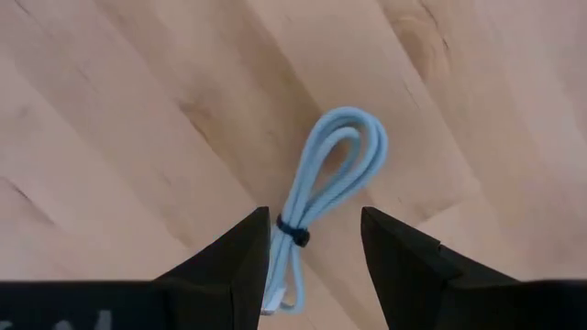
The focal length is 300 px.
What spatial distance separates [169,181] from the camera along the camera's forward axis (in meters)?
0.142

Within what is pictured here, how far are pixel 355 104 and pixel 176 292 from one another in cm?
11.0

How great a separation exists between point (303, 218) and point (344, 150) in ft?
0.113

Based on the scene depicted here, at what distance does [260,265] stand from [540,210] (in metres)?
0.140

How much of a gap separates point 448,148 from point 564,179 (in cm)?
5.7

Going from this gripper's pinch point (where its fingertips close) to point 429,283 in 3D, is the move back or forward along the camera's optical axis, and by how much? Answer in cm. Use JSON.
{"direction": "back", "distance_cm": 4.6}

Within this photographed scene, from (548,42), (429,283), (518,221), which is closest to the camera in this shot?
(429,283)

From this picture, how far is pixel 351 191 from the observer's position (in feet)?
0.404

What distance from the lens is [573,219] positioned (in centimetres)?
14.0

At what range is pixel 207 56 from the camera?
0.126m

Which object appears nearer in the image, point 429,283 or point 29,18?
point 429,283

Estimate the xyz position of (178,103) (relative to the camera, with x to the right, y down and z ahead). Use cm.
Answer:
(-5.0, -2.8, 13.2)

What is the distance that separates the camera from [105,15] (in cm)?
12.2

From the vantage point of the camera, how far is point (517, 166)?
134mm

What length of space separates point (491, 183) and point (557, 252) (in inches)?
2.07

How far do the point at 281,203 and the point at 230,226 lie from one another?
2.8cm

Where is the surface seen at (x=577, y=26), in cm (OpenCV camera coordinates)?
(11.3, -5.6, 11.7)

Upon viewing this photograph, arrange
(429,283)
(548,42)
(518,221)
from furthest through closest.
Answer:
(518,221) > (548,42) > (429,283)

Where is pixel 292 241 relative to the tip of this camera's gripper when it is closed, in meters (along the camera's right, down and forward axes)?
(-0.010, 0.014, 0.019)

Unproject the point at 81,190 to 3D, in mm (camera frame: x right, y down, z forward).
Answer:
(-104, 11, 145)

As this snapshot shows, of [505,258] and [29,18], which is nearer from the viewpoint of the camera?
[29,18]

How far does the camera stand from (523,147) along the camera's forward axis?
0.431 feet

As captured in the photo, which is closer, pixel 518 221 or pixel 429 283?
pixel 429 283

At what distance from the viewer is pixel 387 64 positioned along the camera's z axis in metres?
0.124

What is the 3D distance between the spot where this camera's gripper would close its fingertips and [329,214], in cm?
3.6

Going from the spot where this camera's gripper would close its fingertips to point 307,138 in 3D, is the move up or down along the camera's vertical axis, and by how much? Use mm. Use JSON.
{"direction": "up", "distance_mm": 30}

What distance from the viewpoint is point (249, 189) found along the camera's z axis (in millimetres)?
142
